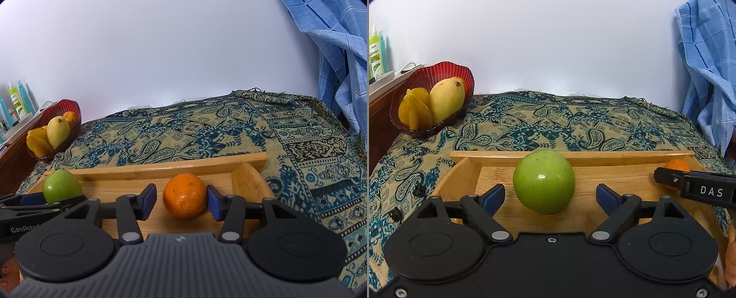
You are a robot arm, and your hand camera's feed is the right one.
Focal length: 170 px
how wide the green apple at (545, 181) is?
5.8 centimeters.
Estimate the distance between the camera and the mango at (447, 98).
26.9 centimeters.
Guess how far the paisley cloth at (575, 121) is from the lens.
33.1 centimeters.
